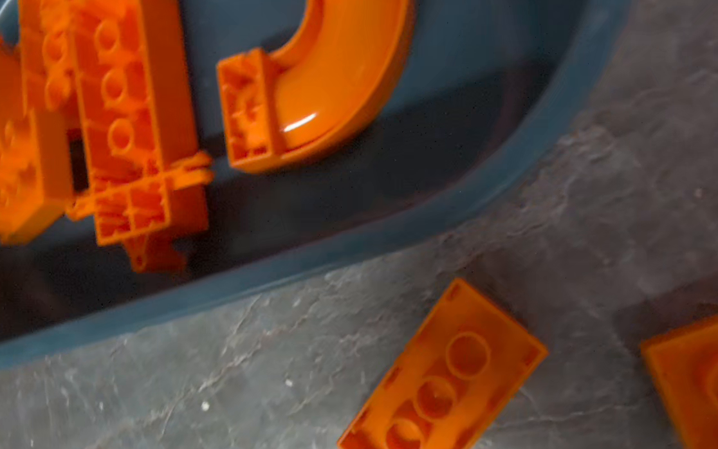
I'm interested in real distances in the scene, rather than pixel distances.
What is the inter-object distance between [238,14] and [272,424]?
0.141m

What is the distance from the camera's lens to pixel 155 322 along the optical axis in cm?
9.3

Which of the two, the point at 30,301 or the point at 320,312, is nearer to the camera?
the point at 320,312

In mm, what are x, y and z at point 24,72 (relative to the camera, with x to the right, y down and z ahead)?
(-131, -54, 183)

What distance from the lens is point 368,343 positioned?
14.5cm

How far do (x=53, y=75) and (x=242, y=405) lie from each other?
0.141m

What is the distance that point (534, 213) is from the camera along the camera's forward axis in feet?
0.430

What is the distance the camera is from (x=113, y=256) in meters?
0.181

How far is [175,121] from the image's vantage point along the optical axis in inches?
6.20

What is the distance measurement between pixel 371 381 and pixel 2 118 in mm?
169

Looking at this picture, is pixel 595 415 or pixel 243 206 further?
pixel 243 206

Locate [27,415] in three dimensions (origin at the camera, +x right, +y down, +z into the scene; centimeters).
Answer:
(-15.3, 8.4, 19.7)

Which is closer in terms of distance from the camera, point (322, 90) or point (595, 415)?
point (595, 415)

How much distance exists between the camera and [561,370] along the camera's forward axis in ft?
0.406

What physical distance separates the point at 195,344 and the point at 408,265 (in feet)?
0.296

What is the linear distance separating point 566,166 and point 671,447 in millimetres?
81

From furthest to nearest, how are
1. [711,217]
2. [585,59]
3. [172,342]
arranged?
1. [172,342]
2. [711,217]
3. [585,59]

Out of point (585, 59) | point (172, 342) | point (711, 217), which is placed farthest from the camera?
point (172, 342)

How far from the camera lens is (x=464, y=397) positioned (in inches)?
4.77

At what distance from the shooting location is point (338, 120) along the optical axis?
14.3 cm

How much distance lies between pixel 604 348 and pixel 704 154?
0.184ft

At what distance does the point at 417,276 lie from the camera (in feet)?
0.465

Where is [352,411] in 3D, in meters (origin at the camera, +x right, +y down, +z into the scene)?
(-0.002, 0.061, 0.145)
